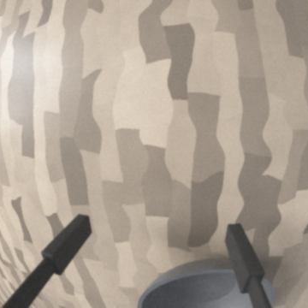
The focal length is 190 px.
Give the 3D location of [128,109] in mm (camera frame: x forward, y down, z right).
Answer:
(118, -28, -16)

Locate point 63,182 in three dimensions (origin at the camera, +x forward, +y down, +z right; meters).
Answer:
(0.136, 0.022, -0.070)

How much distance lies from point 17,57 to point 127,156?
0.138 m

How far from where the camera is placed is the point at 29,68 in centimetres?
12.5

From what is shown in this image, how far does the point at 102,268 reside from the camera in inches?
5.80

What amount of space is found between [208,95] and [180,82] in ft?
0.062

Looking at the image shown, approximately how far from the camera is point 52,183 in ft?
0.454

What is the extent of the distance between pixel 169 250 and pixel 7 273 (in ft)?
0.891

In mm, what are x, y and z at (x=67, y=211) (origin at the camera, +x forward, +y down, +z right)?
(141, 46, -71)

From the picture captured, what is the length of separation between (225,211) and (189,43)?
0.369 ft

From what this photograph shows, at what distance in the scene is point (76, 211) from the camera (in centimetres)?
13.9

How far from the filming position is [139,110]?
0.383 feet

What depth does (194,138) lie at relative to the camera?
0.374 ft

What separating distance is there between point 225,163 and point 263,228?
0.200ft

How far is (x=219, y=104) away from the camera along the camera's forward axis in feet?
0.354

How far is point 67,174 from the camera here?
13.4 cm

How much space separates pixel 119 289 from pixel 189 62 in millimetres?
199

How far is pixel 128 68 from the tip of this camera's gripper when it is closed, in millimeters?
99

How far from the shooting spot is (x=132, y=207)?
13.0 cm
